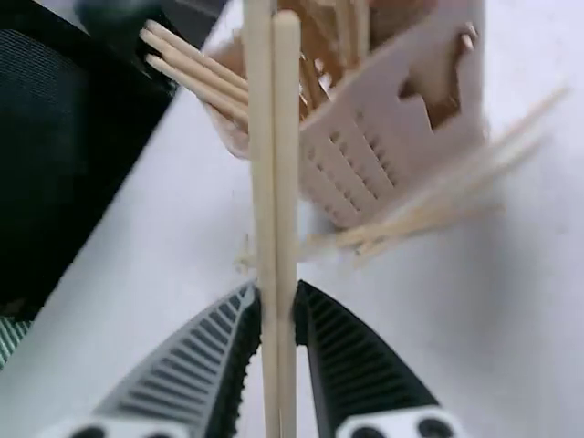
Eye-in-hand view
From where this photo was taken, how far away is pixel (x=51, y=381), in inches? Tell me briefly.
The depth of pixel (x=51, y=381) is 17.3 in.

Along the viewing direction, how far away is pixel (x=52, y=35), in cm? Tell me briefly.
Pixel (x=52, y=35) appears at a camera distance of 43.9 cm.

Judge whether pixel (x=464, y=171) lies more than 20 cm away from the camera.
yes

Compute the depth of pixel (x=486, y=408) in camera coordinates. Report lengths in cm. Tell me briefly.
The distance between the lens and pixel (x=486, y=408) is 26.3 cm.

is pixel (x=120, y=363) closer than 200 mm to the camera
no

